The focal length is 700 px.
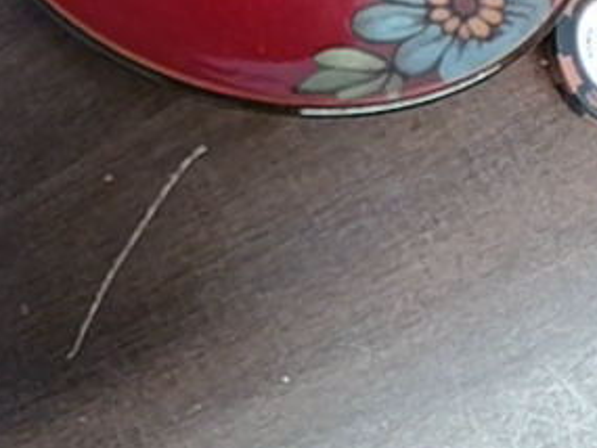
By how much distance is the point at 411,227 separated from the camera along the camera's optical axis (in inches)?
6.38

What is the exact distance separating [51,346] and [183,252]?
0.118 ft

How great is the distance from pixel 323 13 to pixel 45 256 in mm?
80

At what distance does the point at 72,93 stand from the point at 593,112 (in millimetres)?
125

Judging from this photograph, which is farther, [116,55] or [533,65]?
[533,65]

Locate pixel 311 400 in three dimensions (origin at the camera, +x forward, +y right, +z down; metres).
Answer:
(0.158, 0.003, 0.040)

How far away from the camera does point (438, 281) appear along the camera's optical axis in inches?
6.44

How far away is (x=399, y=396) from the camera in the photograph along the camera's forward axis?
16.2 cm

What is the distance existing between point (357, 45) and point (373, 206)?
0.120ft

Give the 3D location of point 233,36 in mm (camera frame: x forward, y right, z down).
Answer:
(140, -13, -38)

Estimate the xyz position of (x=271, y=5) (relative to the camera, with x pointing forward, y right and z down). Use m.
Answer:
(0.145, -0.005, -0.046)

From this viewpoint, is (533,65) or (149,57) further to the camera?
(533,65)

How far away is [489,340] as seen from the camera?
0.166 m

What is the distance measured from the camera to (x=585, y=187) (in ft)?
0.564

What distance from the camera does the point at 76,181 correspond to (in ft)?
0.482

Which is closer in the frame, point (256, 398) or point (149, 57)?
point (149, 57)

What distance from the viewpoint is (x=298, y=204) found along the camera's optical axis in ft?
0.514

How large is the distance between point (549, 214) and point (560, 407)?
49mm

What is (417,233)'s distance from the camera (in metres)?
0.162

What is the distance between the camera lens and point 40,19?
0.145m

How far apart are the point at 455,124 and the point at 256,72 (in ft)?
0.173
